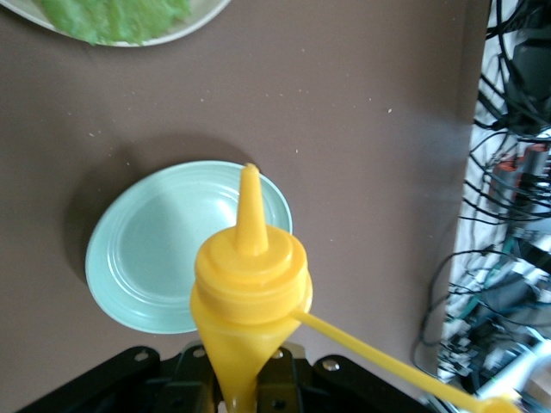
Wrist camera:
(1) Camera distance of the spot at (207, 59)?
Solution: ~26.8 centimetres.
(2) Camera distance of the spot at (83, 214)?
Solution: ~27.8 centimetres.
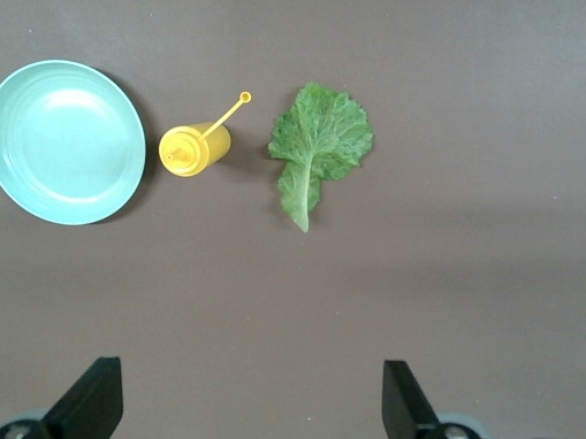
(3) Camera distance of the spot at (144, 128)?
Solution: ~54.7 centimetres.
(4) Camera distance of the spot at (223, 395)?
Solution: ~64.0 centimetres.
